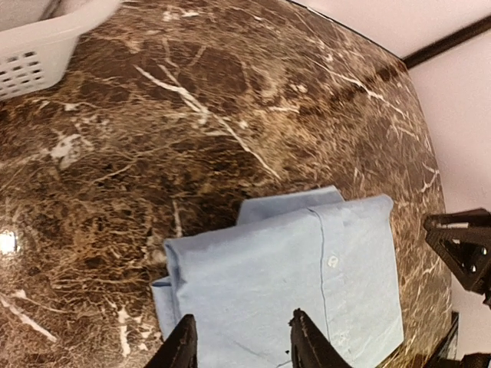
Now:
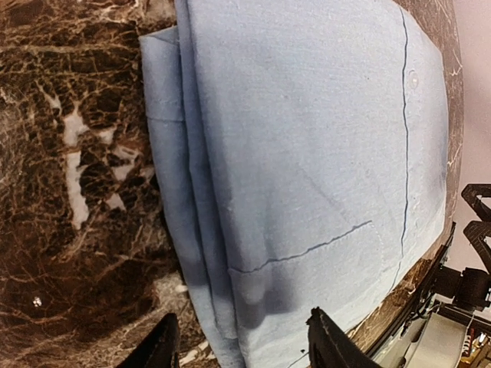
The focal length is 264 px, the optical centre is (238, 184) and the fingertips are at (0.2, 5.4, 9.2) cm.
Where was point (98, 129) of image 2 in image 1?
[134, 316]
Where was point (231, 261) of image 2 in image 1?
out of view
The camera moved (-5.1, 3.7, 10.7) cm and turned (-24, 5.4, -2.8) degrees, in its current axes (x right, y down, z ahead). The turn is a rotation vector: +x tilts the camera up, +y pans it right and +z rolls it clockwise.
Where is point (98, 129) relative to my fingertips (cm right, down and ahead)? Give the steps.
Same point in image 1: (134, 316)
Lens distortion: too large to triangulate
Depth by eye ~ 7.7 cm
Right of the camera ~ -4.6 cm
Down from the camera ~ -1.8 cm
Offset = (right, down, depth) - fingertips = (-4.6, -1.8, 7.7) - (0.2, 5.4, 9.2) = (-4.8, -7.2, -1.5) cm
Between the fingers? no
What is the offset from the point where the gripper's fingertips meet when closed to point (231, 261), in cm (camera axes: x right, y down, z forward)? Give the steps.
Same point in image 1: out of view, so can't triangulate
Depth by eye ~ 10.5 cm
Right of the camera = (x - centre x) * depth / focal length = (231 - 238) * 10.5 / 264 = -0.3 cm
Down from the camera = (y - centre y) * depth / focal length = (261 - 184) * 10.5 / 264 = 3.1 cm
Offset = (right, down, depth) - fingertips = (-0.3, 3.1, 10.5) - (0.2, 5.4, 9.2) = (-0.5, -2.3, 1.3) cm
Between the fingers? no
